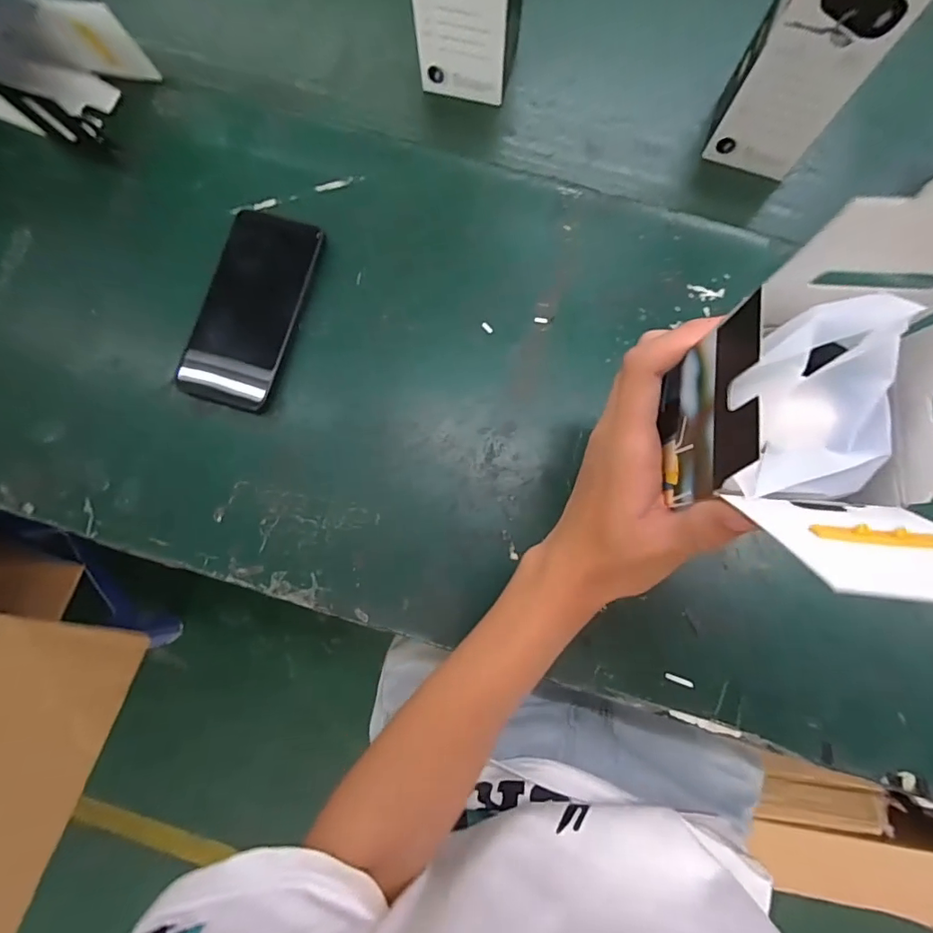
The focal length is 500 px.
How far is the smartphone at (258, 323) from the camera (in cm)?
41.3
